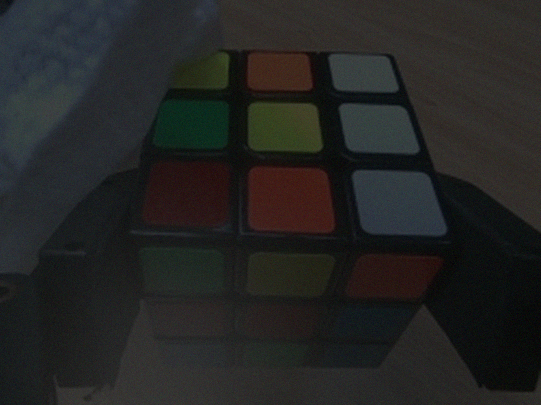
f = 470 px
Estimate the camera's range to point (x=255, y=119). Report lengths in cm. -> Around 8.4 cm.
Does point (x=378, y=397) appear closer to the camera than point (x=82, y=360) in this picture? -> Nope.
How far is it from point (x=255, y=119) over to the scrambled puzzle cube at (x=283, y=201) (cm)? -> Around 1.8 cm.
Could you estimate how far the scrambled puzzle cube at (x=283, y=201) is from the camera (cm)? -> Around 7.6 cm.
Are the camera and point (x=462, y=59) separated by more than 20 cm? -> Yep.
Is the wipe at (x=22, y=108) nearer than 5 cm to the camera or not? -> Nope.
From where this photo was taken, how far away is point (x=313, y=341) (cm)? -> Around 10.1 cm.
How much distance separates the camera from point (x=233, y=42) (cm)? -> Around 31.1 cm.
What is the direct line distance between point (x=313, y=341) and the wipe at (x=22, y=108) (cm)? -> Around 7.3 cm.
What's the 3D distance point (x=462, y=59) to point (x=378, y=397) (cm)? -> Around 22.8 cm.
